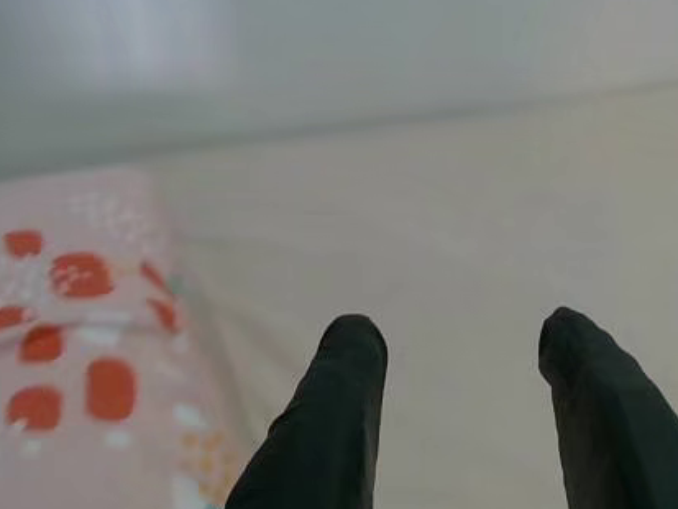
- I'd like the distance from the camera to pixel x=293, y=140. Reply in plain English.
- 0.827 m or so.
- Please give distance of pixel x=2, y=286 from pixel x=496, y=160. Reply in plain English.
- Close to 0.552 m.
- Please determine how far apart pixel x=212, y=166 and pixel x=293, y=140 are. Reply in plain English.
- The distance is about 0.106 m.
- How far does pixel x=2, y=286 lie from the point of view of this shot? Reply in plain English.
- Roughly 0.363 m.
